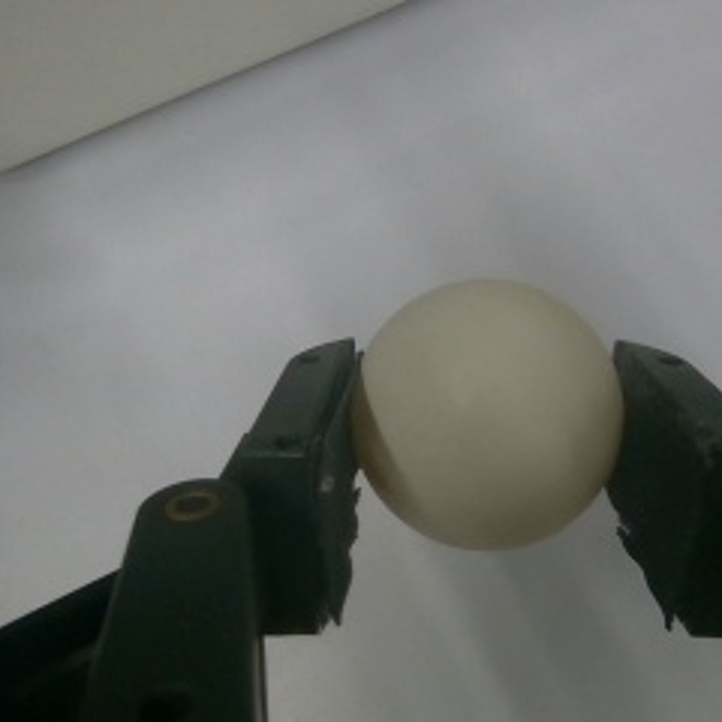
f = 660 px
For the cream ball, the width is 3.3 cm.
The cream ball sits 7.4 cm from the camera.
